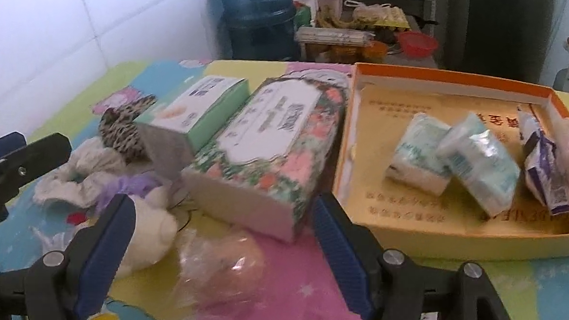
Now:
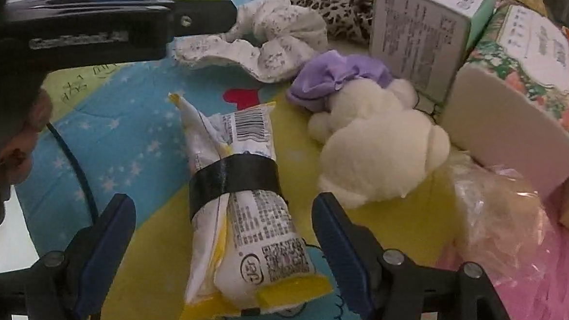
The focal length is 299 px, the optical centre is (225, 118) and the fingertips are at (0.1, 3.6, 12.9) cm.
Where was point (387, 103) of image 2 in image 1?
[141, 208]
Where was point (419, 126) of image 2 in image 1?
[157, 219]
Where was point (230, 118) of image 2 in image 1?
[61, 236]
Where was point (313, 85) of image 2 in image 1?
[101, 206]
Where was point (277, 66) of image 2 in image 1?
[90, 195]
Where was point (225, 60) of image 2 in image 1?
[57, 199]
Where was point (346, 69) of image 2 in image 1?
[116, 193]
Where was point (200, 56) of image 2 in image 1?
[45, 198]
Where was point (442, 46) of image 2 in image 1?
[182, 155]
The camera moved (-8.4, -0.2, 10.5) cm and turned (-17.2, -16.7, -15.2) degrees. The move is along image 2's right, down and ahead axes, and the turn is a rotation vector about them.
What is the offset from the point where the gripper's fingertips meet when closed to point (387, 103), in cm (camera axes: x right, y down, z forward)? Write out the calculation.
In image 1: (141, 208)
Lens distortion: too large to triangulate
Depth ≈ 12.4 cm
Right of the camera ≈ 7.5 cm
Down from the camera ≈ -0.7 cm
Offset = (right, down, depth) - fingertips = (7.5, -0.7, 12.4) - (0.1, 3.6, 12.9) = (7.4, -4.3, -0.5) cm
Would the fingertips close on that exact spot? no
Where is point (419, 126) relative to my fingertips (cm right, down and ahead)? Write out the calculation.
In image 1: (157, 219)
Lens distortion: too large to triangulate
Depth ≈ 11.1 cm
Right of the camera ≈ 8.5 cm
Down from the camera ≈ 0.4 cm
Offset = (right, down, depth) - fingertips = (8.5, 0.4, 11.1) - (0.1, 3.6, 12.9) = (8.4, -3.2, -1.8) cm
Would the fingertips close on that exact spot? no
